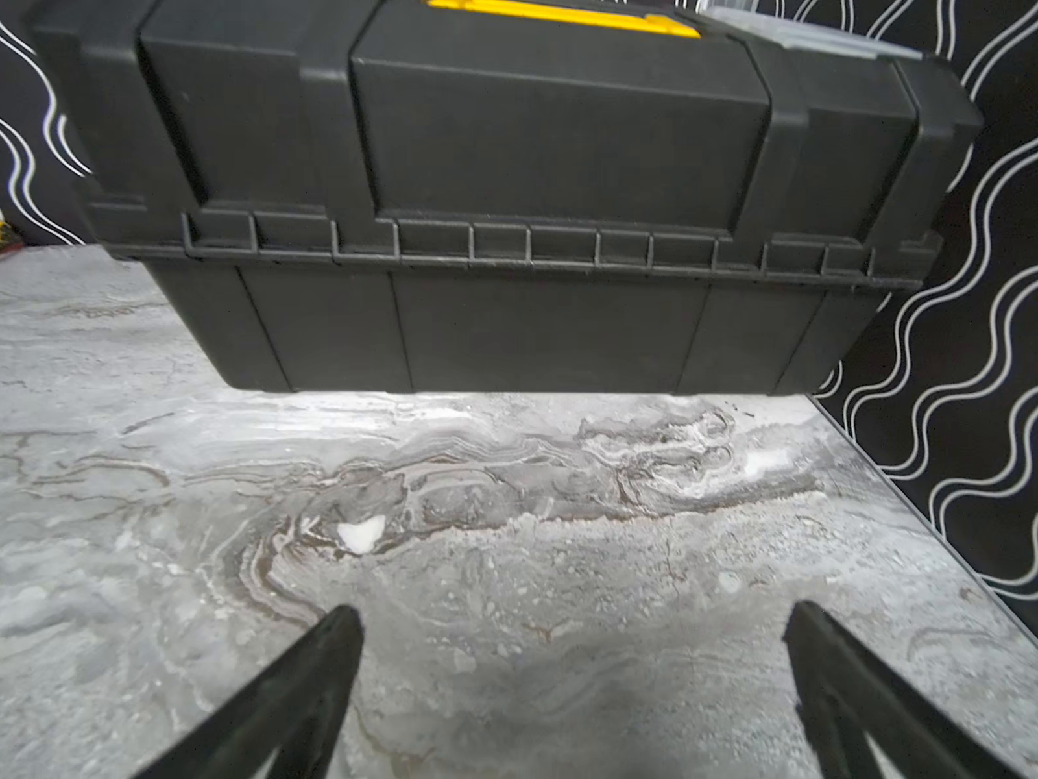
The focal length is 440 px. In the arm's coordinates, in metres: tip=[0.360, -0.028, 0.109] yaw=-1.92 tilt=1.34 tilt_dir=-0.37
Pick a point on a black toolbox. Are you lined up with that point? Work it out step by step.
Black toolbox: at (514, 202)
Spot straight below the gripper: (555, 754)
Offset right in the picture ~ -0.036 m
Offset up in the picture ~ 0.164 m
Picture right, in the arm's axes = (cos(yaw), sin(yaw)) = (cos(-1.92), sin(-1.92)) = (-0.342, -0.940)
Picture up, in the arm's axes = (-sin(yaw), cos(yaw)) = (0.940, -0.342)
Move = offset right * picture right + offset up * picture up = -0.036 * (-0.342, -0.940) + 0.164 * (0.940, -0.342) = (0.166, -0.022) m
Target = tip + move = (0.360, -0.028) + (0.166, -0.022) = (0.526, -0.050) m
Length of the move = sqrt(0.166**2 + (-0.022)**2) = 0.167 m
Lined up (within 0.02 m)? 0.167 >= 0.02, so no
